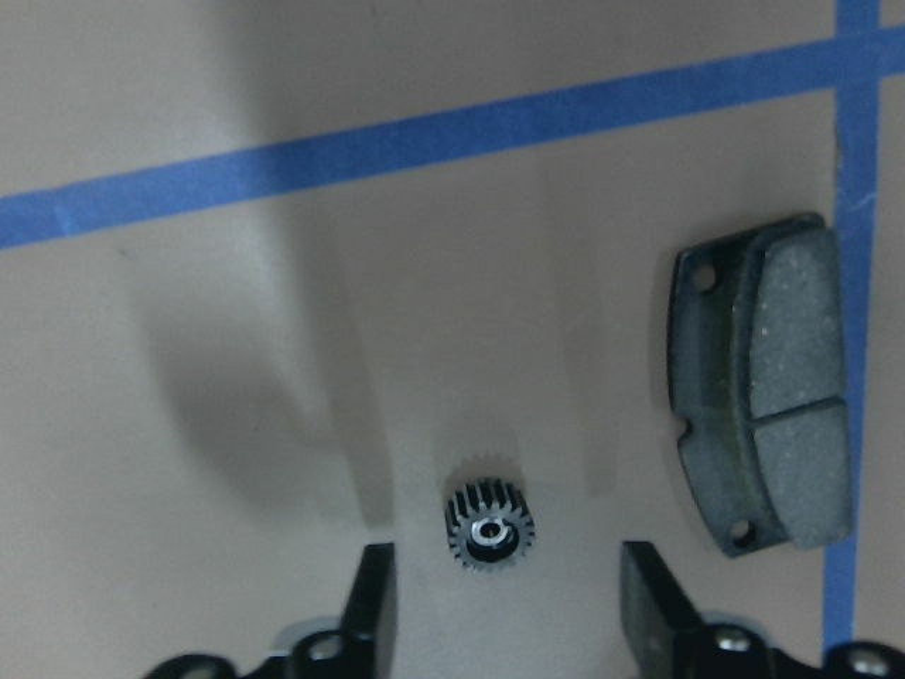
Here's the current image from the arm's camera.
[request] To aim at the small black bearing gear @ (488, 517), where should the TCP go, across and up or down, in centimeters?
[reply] left 0.5 cm; up 1.5 cm
